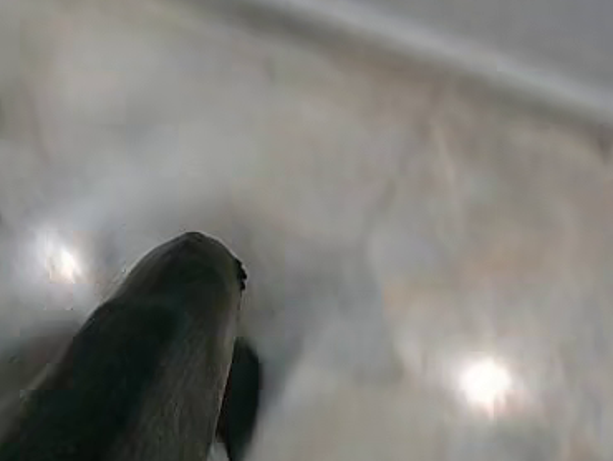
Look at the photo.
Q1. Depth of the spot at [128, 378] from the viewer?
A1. 0.066 m

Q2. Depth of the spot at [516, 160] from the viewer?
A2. 0.631 m

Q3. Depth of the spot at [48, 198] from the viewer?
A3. 0.661 m

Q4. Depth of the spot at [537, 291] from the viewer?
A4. 0.623 m

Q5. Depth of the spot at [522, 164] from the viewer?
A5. 0.630 m

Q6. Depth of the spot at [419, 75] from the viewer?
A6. 0.615 m

